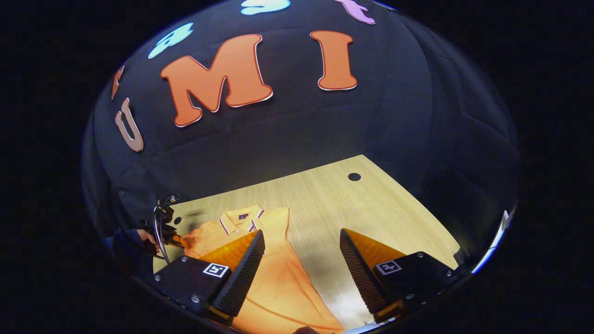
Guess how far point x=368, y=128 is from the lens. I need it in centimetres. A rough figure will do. 60 cm
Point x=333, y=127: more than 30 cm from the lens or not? yes
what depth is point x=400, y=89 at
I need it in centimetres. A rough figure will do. 46 cm
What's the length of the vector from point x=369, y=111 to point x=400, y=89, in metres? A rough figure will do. 0.23 m
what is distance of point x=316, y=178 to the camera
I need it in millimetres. 632 mm
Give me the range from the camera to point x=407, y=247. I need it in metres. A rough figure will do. 0.28 m
